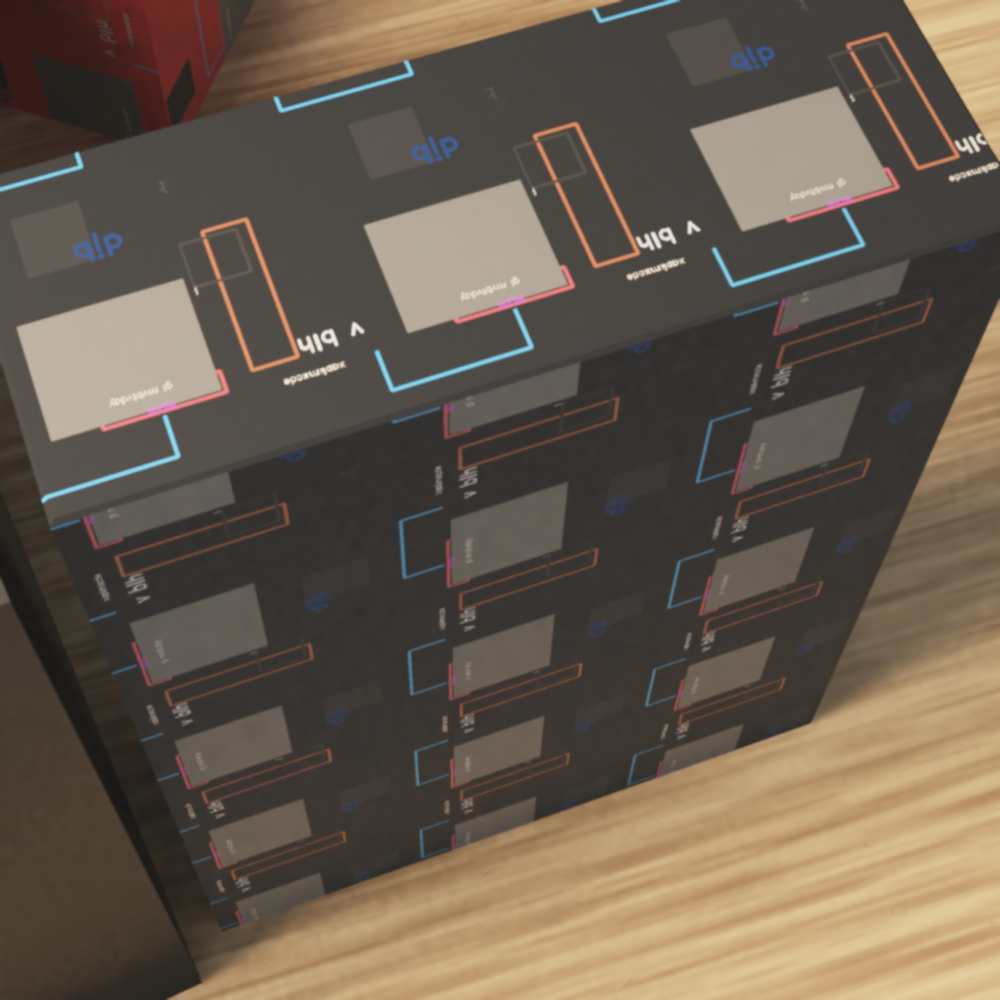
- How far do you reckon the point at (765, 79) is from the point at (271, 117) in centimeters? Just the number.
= 7.8
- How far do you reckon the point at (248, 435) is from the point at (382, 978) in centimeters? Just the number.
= 22.1
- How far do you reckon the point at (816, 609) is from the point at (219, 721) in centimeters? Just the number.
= 13.6
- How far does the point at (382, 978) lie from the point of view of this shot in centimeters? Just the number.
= 46.4
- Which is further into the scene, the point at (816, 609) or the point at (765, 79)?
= point at (816, 609)
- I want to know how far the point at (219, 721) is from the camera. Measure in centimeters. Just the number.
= 35.6
